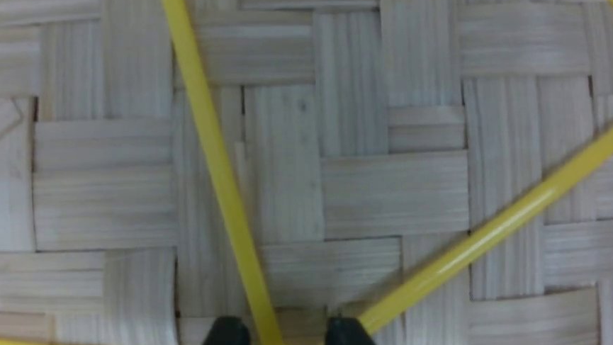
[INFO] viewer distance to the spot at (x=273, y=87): 14.4 cm
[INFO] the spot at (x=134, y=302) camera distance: 13.9 cm
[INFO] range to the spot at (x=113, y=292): 13.8 cm
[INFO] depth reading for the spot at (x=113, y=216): 13.8 cm
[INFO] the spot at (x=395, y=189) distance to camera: 14.3 cm
